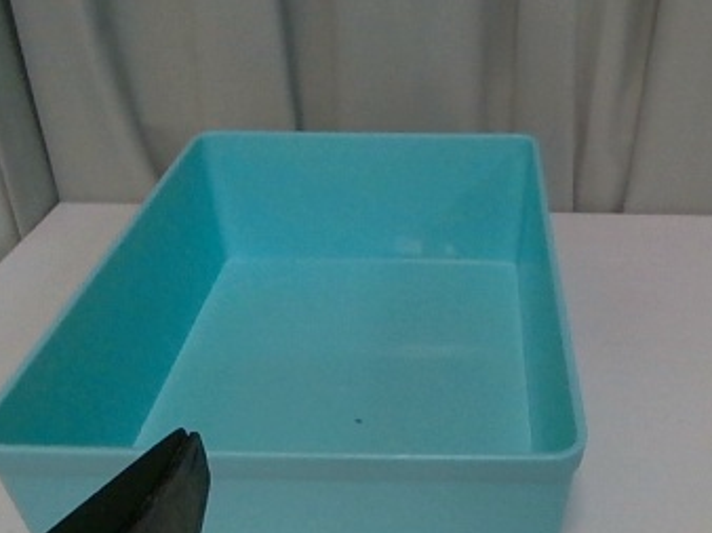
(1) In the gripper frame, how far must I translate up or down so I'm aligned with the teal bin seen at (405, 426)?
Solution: Down: 9.6 inches.
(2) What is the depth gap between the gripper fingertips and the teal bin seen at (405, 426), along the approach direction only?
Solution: 11.1 inches.
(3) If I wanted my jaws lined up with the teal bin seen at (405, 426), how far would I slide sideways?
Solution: Left: 1.4 inches.
